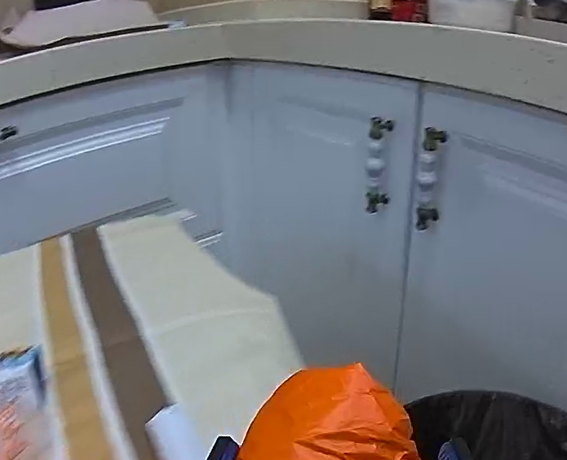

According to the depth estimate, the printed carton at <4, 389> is 23.0 centimeters from the camera.
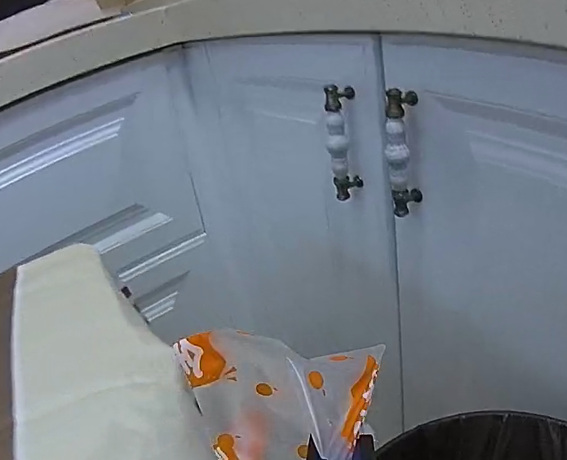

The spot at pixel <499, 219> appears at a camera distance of 38.1 centimeters.
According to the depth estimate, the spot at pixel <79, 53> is 61.7 centimeters from the camera.
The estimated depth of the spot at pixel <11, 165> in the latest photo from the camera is 62.2 centimeters.
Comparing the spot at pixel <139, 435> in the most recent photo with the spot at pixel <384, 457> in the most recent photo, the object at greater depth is the spot at pixel <384, 457> in the most recent photo.
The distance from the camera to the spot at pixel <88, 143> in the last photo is 68.3 centimeters.
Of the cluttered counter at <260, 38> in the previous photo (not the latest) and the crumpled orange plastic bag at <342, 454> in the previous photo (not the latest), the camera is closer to the crumpled orange plastic bag.
